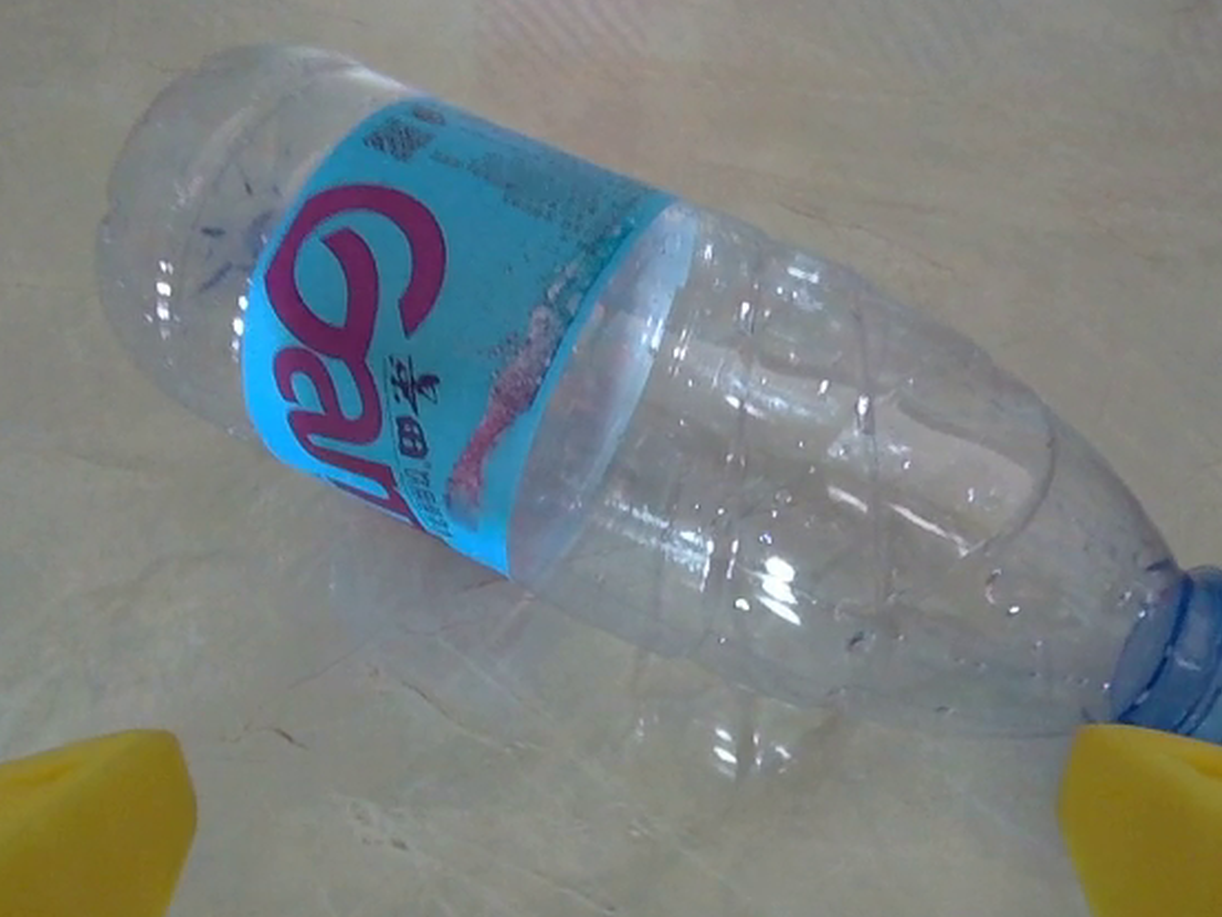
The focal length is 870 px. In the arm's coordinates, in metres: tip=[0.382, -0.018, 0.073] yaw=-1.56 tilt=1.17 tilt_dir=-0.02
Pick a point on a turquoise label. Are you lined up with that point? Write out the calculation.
Turquoise label: pixel (436, 268)
Spot straight below the gripper: (595, 904)
Error right in the picture ≈ -0.026 m
Error up in the picture ≈ 0.062 m
Picture right, in the arm's axes = (cos(yaw), sin(yaw)) = (cos(-1.56), sin(-1.56)) = (0.011, -1.000)
Picture up, in the arm's axes = (-sin(yaw), cos(yaw)) = (1.000, 0.011)
Move = error right × picture right + error up × picture up = -0.026 × (0.011, -1.000) + 0.062 × (1.000, 0.011) = (0.062, 0.027) m
Target = tip + move = (0.382, -0.018) + (0.062, 0.027) = (0.444, 0.009) m
Distance to move = √(0.062² + 0.027²) = 0.068 m
Lined up (within 0.02 m)? 0.068 ≥ 0.02, so no
